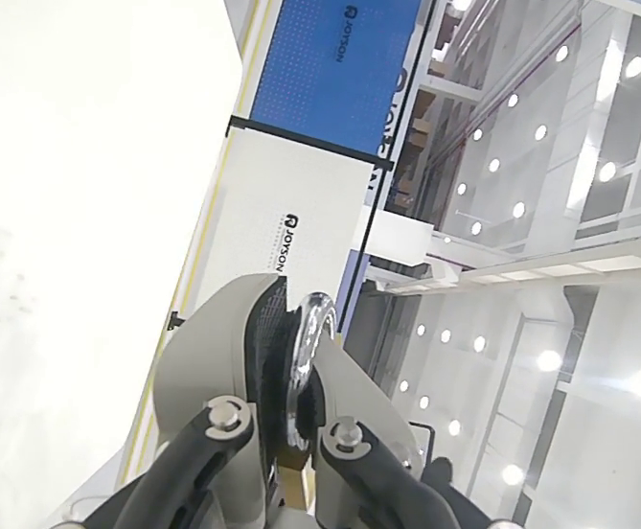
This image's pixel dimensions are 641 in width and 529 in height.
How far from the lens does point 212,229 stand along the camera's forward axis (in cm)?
318.5

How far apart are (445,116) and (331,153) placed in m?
7.329

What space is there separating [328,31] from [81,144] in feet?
10.446

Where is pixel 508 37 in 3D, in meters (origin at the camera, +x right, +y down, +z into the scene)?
(3.452, -4.155, 8.984)

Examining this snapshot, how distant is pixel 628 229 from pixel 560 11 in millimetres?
4087

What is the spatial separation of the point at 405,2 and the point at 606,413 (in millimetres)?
6428

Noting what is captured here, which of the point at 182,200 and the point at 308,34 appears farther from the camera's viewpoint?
the point at 308,34

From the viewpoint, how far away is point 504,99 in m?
9.363

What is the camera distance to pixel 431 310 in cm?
981.9

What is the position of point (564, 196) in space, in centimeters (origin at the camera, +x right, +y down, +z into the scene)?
(417.9, -114.4, 813.4)

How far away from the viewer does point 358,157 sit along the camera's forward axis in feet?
10.219

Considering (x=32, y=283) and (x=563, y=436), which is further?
(x=563, y=436)

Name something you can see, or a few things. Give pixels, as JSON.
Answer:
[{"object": "lock", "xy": [294, 489]}]

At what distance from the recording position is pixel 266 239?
314.4 centimetres

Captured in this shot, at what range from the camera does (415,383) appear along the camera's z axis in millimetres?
9488

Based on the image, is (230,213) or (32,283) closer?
(32,283)

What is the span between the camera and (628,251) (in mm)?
6823

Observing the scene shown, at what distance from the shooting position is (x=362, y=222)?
3108 millimetres
